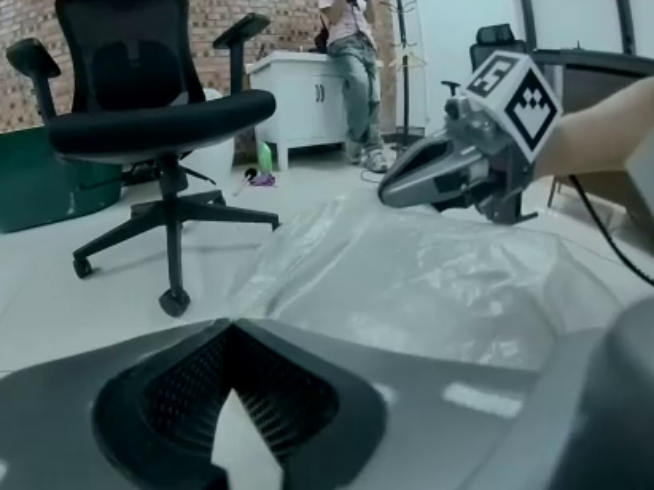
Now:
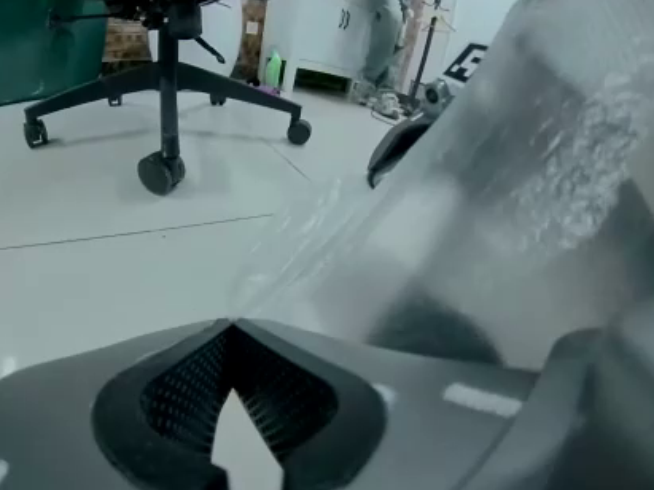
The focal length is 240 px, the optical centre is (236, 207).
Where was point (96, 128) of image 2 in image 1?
[126, 256]
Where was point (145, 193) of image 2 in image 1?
[166, 316]
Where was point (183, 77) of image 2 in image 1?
[184, 213]
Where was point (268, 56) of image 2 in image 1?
[261, 144]
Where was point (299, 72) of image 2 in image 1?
[291, 150]
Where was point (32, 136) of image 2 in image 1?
[80, 269]
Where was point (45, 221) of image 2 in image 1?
[105, 343]
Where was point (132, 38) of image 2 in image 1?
hidden
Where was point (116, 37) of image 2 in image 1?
hidden
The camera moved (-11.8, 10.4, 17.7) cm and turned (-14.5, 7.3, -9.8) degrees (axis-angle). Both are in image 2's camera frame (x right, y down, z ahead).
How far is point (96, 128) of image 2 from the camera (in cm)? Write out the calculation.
Match in image 1: (126, 256)
Lens distortion: too large to triangulate
Depth by eye: about 57.6 cm
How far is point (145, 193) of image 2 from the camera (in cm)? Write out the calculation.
Match in image 1: (166, 316)
Lens distortion: too large to triangulate
Depth by eye: about 35.8 cm
